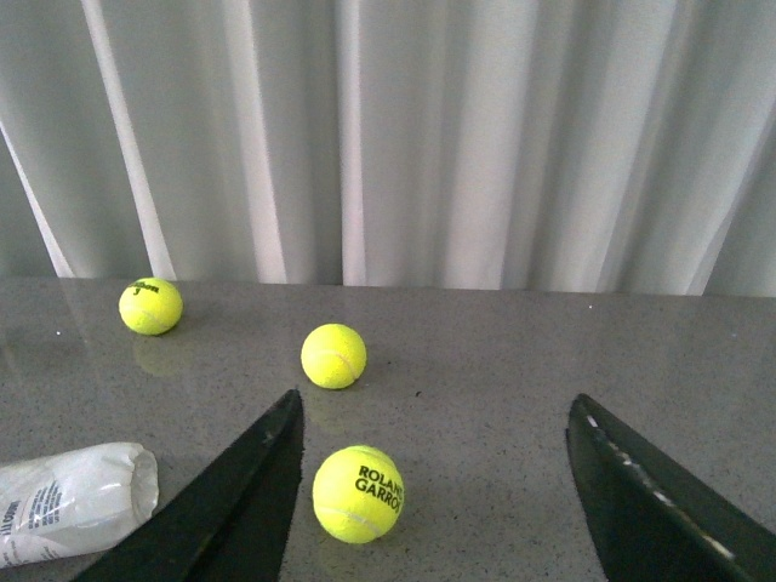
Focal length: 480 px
the ball at pixel (357, 485) depth estimate = 0.33 m
the ball at pixel (357, 485) aperture needed = 0.06 m
